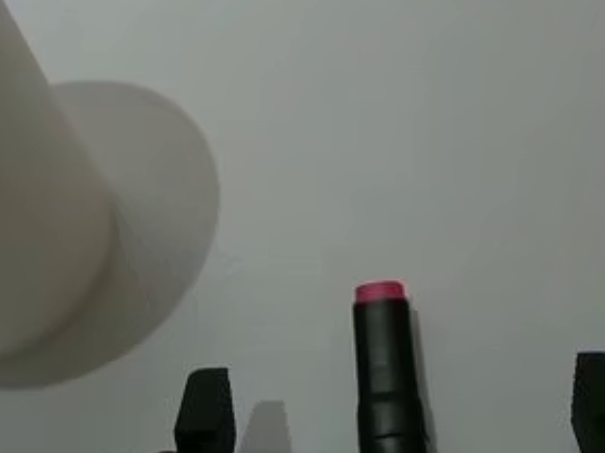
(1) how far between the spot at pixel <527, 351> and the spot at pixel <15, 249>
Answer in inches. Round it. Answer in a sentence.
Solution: The real-world distance between the spot at pixel <527, 351> and the spot at pixel <15, 249> is approximately 5 in.
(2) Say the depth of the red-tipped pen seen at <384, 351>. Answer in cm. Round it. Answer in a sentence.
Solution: The red-tipped pen seen at <384, 351> lies at roughly 20 cm from the camera.
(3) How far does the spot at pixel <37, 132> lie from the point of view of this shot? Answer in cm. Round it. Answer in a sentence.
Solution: Looking through the camera, the spot at pixel <37, 132> is about 18 cm away.
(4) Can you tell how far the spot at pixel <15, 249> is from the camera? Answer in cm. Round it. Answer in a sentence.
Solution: The spot at pixel <15, 249> has a depth from the camera of 19 cm.
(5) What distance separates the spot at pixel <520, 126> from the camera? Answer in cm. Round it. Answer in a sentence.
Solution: From the lens, the spot at pixel <520, 126> is about 23 cm away.
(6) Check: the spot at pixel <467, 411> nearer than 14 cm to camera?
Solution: No.
